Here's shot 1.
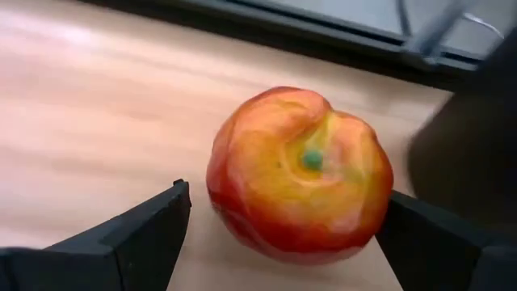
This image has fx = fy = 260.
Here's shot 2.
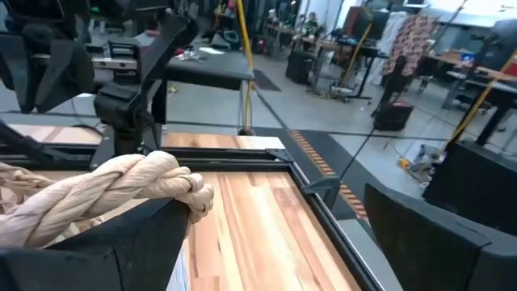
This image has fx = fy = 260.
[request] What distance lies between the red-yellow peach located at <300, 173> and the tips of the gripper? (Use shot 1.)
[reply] 40mm
